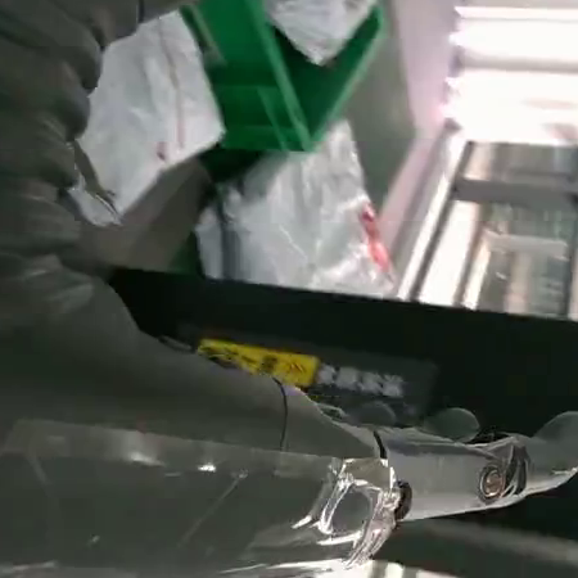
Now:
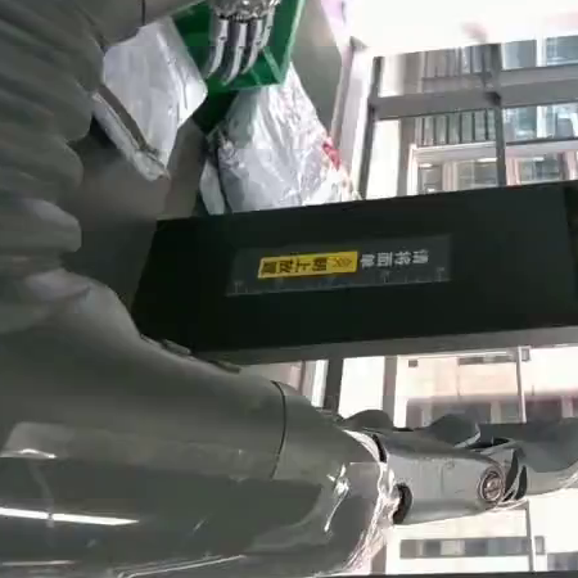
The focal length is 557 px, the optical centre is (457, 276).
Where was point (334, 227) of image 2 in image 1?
[304, 322]
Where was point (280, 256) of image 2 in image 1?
[224, 341]
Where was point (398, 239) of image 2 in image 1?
[373, 355]
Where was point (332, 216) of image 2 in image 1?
[309, 307]
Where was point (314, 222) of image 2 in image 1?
[283, 310]
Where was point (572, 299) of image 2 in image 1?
out of view
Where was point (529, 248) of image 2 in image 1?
[538, 409]
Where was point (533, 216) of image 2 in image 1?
[554, 364]
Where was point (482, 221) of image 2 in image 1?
[484, 356]
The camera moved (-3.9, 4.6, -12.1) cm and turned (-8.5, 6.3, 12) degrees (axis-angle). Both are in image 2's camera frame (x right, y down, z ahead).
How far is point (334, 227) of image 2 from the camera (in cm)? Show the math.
In image 1: (304, 322)
Lens distortion: small
Without the rotation = (304, 322) rotated by (8.5, -6.3, -12) degrees = (242, 278)
Disparity in x = 242 - 334 = -92 px
Pixels from centre = 242 - 457 = -215 px
Depth = (focal length * move right - pixels from centre * move ahead) / disparity = (557 * (-3.9) - (-215) * (-12.1)) / (-92) = (-2172.3 - 2601.5) / (-92) = -4773.8 / (-92) = 51.9 cm
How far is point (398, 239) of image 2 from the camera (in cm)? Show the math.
In image 1: (373, 355)
Lens distortion: small
Without the rotation = (373, 355) rotated by (8.5, -6.3, -12) degrees = (321, 295)
Disparity in x = 321 - 398 = -77 px
Pixels from centre = 321 - 457 = -136 px
Depth = (focal length * move right - pixels from centre * move ahead) / disparity = (557 * (-3.9) - (-136) * (-12.1)) / (-77) = (-2172.3 - 1645.6) / (-77) = -3817.9 / (-77) = 49.6 cm
